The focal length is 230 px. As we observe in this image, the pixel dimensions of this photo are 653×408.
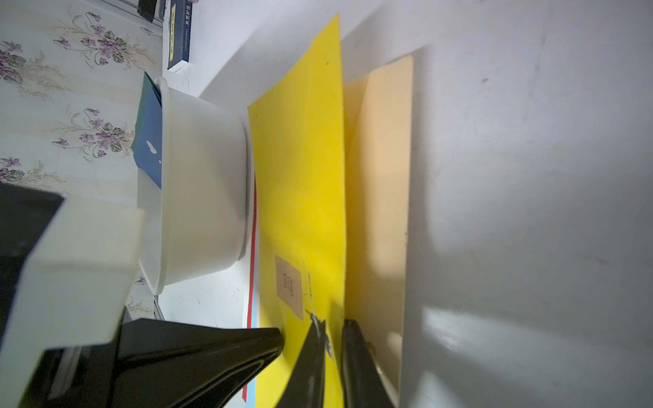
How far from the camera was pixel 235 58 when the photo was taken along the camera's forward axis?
23.4cm

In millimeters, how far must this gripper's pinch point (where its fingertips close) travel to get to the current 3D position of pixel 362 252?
36

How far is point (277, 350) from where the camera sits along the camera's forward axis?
0.145 meters

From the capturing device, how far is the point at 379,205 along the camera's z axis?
10.1 cm

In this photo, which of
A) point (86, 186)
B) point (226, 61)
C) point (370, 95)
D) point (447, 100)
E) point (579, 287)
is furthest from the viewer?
point (86, 186)

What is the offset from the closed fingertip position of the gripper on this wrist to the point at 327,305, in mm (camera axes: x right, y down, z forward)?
(-1, -6, 13)

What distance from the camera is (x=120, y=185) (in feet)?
2.018

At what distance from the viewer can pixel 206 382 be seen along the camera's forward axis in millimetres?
110

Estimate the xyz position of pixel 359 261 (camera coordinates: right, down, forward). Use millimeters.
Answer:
(15, 26, 110)

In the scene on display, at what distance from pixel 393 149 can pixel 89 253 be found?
105mm

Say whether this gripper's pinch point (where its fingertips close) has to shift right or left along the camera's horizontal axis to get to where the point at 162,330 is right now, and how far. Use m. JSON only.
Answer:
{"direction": "left", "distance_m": 0.078}

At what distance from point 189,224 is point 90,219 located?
101mm

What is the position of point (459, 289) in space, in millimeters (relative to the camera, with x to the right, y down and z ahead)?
(46, 29, 81)

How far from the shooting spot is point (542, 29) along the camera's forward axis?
0.064 meters

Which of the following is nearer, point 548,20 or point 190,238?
point 548,20

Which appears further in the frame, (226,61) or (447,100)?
(226,61)

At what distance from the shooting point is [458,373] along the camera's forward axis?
0.081 m

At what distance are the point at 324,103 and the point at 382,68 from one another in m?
0.028

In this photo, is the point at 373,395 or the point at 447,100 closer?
the point at 373,395

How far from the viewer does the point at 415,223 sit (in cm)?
9.1

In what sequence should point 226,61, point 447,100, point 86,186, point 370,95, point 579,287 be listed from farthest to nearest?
point 86,186
point 226,61
point 370,95
point 447,100
point 579,287

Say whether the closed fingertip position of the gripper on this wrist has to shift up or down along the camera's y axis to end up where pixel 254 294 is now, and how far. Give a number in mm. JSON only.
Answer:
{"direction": "down", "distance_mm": 23}

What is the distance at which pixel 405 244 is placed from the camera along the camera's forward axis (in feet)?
0.307

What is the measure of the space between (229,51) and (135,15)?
62.1 centimetres

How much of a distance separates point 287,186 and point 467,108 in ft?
0.316

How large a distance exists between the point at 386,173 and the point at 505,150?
4.0cm

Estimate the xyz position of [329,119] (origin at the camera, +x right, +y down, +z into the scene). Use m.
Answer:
(0.001, -0.033, 0.098)
